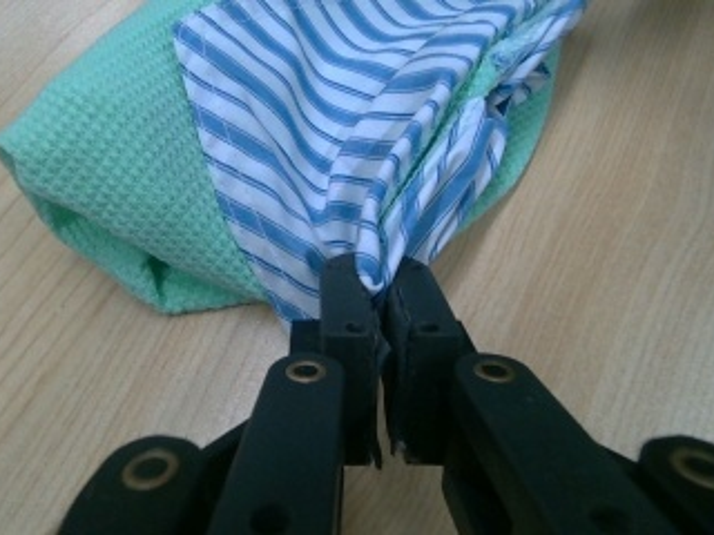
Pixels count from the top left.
Q1. The green towel at 108,168 and the striped cloth at 338,123: which of them is farther from the lens? Tell me briefly.
A1. Farther: the striped cloth

Q2. The surface at 603,195 vs the surface at 88,417, which is nearer the lens? Tell me briefly.
A2. The surface at 88,417 is closer to the camera.

Q3. Work out how far the surface at 119,183 is from the green towel at 108,168. In cm, please. Tell me briefly.
A3. It comes to 0.3 cm.

Q4. Please compute the straight-line distance between the surface at 498,364 and the striped cloth at 338,123. In cm, please. Tell me briefly.
A4. About 7.6 cm, straight-line.

